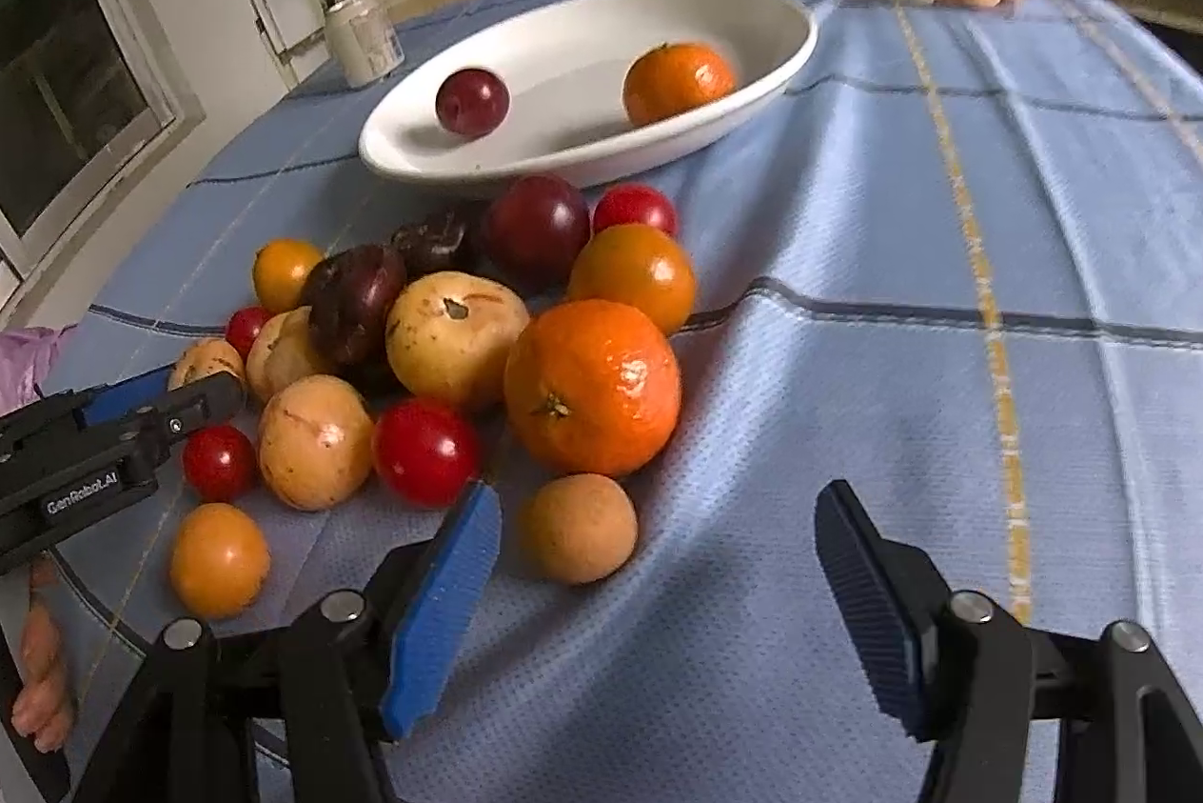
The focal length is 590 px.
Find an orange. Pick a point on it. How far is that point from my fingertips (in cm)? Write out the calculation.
Where the fingertips would meet: pixel (659, 505), depth ≈ 12.9 cm
Orange: pixel (593, 376), depth ≈ 13.7 cm
Forward = object depth − fingertip depth = 13.7 − 12.9 = 0.8 cm
Right of the fingertips ≈ -1.5 cm
Down from the fingertips ≈ -2.9 cm
Straight-line distance = √(forward² + right² + down²) = √(0.8² + (-1.5)² + (-2.9)²) = 3.4 cm
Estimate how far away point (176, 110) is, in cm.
104.3
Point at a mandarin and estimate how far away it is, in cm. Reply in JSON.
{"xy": [672, 80], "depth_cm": 22.5}
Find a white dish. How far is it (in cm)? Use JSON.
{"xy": [561, 58], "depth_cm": 37.2}
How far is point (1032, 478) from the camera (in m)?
0.131
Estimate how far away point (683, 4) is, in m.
0.360
